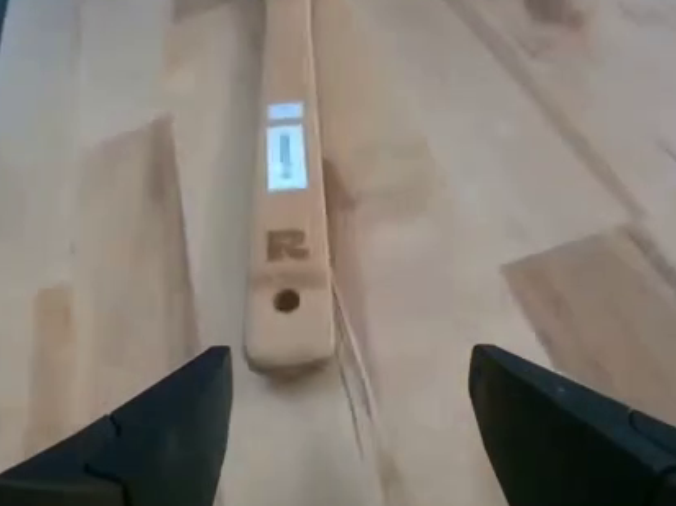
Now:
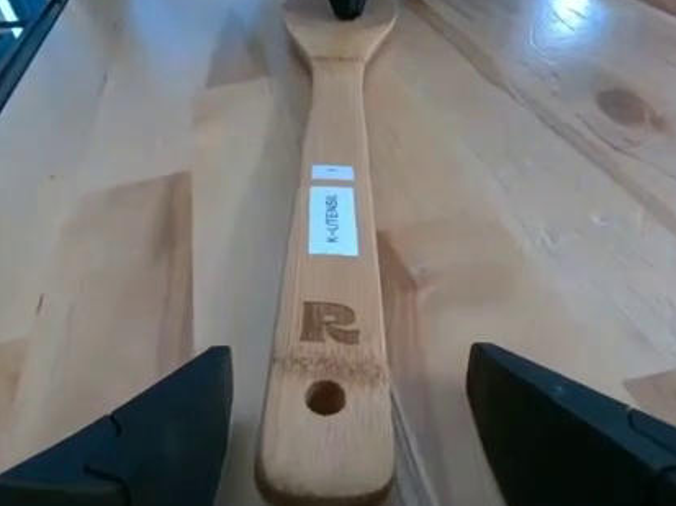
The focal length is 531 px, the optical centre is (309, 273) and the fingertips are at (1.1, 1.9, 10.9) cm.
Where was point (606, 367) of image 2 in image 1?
[490, 257]
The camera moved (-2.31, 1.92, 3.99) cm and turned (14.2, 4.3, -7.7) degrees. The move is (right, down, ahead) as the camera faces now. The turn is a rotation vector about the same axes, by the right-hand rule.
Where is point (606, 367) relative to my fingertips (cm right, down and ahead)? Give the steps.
In image 1: (490, 257)
Lens distortion: small
Corrected for the turn = (490, 257) rotated by (-14.2, -4.3, 7.7) degrees = (443, 411)
Shift in x = 443 − 606 = -163 px
Pixels from centre = 443 − 309 = 134 px
Depth = (focal length × move right − pixels from centre × move ahead) / shift = (531 × (-2.31) − 134 × 3.99) / (-163) = (-1226.61 − 534.66) / (-163) = -1761.27 / (-163) = 10.8 cm
Right of the camera = (x − centre x) × depth / focal length = (606 − 309) × 10.8 / 531 = 6.0 cm
Down from the camera = (y − centre y) × depth / focal length = (367 − 273) × 10.8 / 531 = 1.9 cm
Offset = (right, down, depth) − fingertips = (6.0, 1.9, 10.8) − (1.1, 1.9, 10.9) = (4.9, 0.0, -0.1) cm
Between the fingers? no
